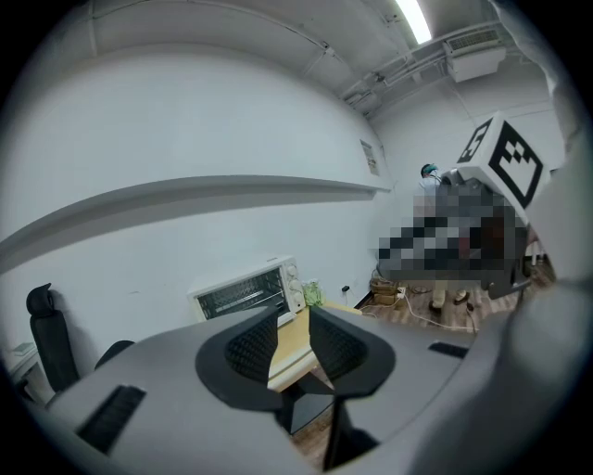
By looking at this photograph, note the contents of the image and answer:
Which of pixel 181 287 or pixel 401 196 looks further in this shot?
pixel 401 196

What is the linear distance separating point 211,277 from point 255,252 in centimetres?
41.7

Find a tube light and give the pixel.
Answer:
[414, 19]

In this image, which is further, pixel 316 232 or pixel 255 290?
pixel 316 232

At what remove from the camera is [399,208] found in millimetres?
2304

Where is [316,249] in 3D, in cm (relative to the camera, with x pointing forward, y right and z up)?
(122.1, 17.8, -10.8)

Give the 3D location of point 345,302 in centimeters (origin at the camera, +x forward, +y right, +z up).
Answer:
(139.8, 53.3, -72.3)

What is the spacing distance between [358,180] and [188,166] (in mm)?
1604

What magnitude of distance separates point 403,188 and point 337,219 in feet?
6.225

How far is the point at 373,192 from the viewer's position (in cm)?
202.4

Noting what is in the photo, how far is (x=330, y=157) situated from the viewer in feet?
4.055

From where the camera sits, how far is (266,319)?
89mm

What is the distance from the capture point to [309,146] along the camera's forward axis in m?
1.079

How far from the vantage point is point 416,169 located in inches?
76.12

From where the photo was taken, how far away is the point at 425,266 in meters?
0.092

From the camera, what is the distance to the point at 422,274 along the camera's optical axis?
0.307 ft

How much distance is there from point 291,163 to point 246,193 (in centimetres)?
38.5

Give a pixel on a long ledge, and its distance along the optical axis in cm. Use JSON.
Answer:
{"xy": [186, 196], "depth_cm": 68.8}

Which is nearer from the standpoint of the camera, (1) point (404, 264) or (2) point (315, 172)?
(1) point (404, 264)
